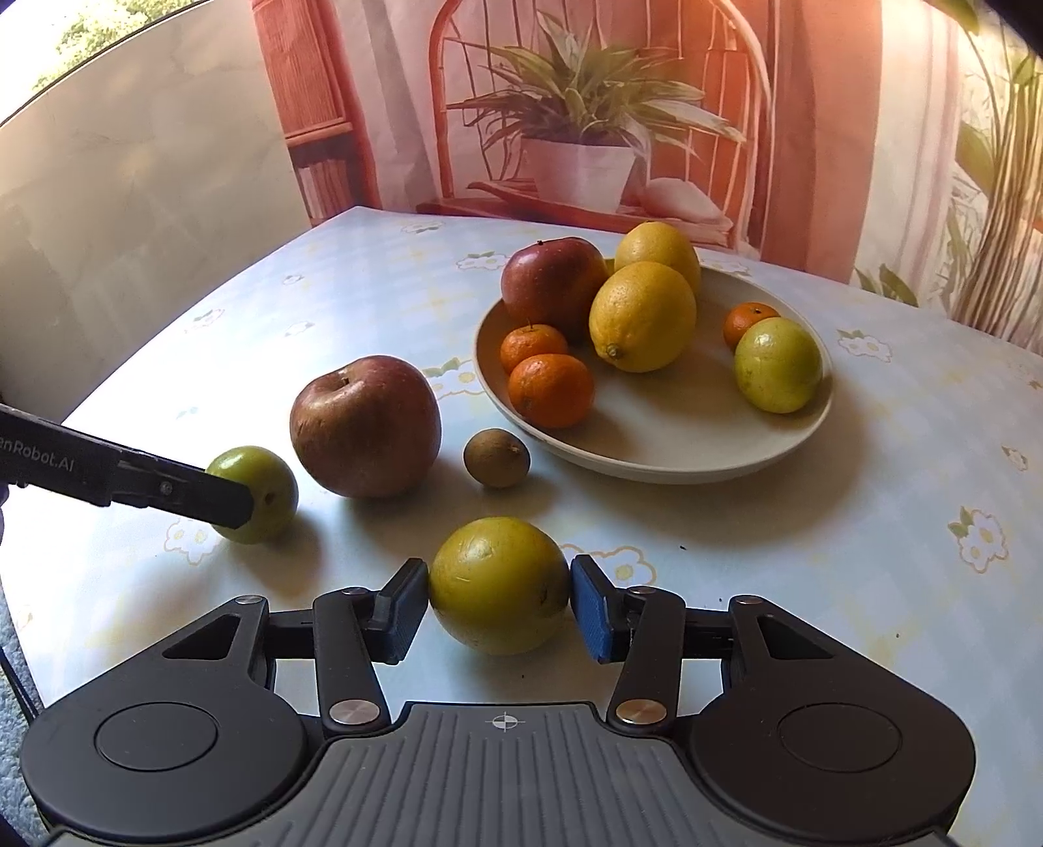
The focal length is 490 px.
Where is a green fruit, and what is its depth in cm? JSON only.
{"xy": [259, 468], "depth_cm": 19.1}
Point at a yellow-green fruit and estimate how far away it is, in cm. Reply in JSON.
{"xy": [497, 577], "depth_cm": 12.6}
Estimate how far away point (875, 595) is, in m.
0.152
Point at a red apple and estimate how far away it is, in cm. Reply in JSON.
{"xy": [367, 421], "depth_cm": 18.4}
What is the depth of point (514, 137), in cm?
49.3
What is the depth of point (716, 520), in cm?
19.1
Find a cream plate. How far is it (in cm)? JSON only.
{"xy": [678, 425], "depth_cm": 22.7}
